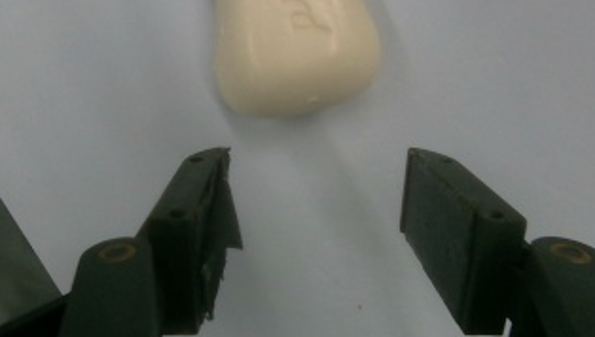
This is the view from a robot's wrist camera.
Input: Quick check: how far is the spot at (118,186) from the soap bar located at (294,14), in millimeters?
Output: Straight line: 92 mm.
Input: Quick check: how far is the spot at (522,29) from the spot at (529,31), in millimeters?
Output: Straight line: 3 mm.
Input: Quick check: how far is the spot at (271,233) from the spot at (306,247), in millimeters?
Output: Straight line: 14 mm.
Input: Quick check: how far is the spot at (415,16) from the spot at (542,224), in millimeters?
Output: Straight line: 93 mm.
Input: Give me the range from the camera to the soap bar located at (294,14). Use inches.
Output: Its depth is about 4.6 in.
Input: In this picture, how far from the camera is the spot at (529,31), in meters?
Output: The camera is 0.147 m from the spot at (529,31).
